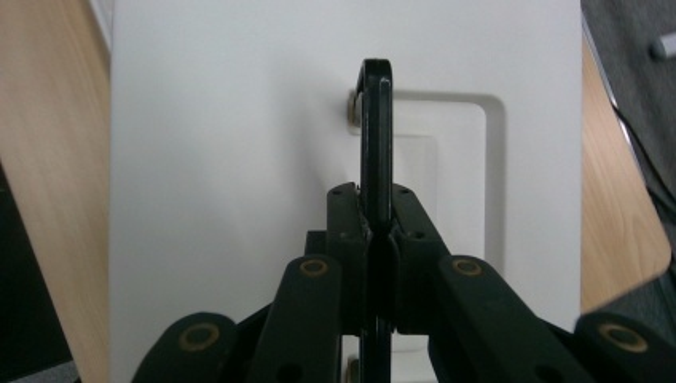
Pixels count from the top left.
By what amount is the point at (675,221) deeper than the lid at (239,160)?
around 98.9 cm
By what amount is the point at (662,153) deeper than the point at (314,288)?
around 109.2 cm
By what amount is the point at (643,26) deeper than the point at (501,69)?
around 99.3 cm
